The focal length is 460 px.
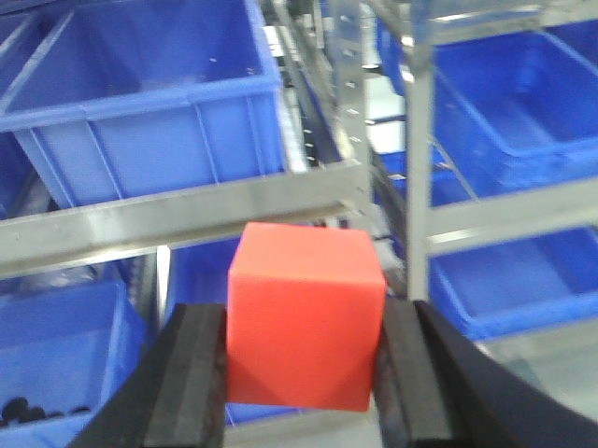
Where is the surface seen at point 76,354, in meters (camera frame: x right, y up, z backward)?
(-0.459, -0.303, -0.964)

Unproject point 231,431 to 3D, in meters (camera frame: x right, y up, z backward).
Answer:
(-0.156, -0.517, -1.075)

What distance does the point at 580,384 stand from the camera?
1.168 meters

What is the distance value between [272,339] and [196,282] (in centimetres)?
101.4

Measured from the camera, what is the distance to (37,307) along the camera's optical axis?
937 millimetres

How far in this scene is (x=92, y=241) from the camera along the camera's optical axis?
68.6 centimetres

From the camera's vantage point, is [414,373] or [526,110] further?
[526,110]

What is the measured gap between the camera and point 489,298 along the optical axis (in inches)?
43.02

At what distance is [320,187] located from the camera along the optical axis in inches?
26.66

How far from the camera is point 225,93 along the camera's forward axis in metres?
0.586

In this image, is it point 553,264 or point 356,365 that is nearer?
point 356,365

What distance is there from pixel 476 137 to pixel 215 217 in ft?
1.631

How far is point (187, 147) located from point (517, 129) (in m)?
0.734

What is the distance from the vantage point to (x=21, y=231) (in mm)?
662

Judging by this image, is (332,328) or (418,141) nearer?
(332,328)

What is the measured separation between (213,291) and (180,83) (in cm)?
48.0

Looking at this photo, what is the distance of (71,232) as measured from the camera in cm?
67.5

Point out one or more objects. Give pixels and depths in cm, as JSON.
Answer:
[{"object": "red block", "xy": [304, 318], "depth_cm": 10.1}]
